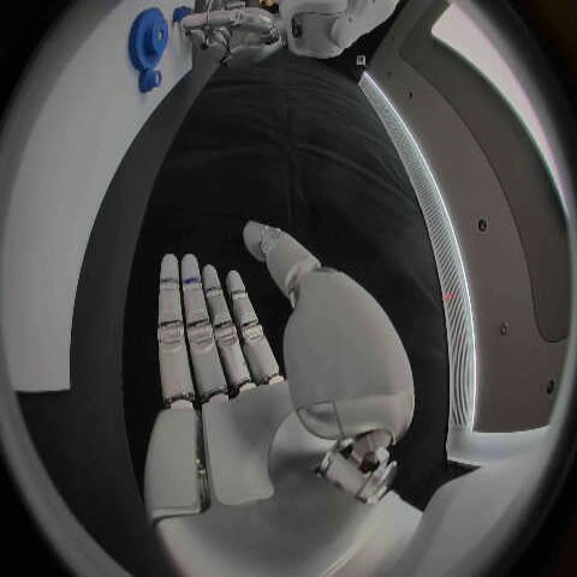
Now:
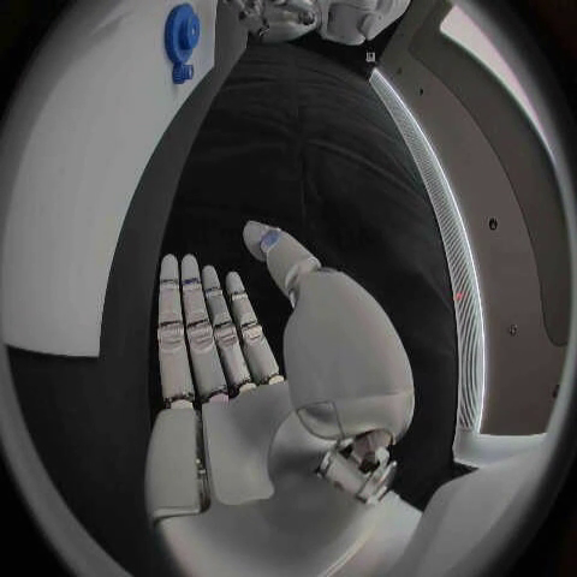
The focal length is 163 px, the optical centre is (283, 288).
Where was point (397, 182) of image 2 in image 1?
[386, 185]
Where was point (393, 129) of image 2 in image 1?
[383, 132]
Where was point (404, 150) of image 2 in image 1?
[393, 154]
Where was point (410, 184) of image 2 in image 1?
[399, 187]
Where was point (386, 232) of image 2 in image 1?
[375, 236]
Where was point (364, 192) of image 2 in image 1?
[353, 196]
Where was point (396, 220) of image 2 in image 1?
[385, 224]
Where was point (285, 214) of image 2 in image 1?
[271, 220]
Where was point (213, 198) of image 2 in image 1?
[197, 205]
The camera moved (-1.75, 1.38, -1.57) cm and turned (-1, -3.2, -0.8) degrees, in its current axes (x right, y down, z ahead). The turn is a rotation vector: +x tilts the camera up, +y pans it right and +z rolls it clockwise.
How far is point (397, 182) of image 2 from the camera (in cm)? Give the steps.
In image 1: (386, 185)
Lens distortion: too large to triangulate
Depth ~ 95.2 cm
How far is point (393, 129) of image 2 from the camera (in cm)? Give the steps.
In image 1: (383, 132)
Lens distortion: too large to triangulate
Depth ~ 117.0 cm
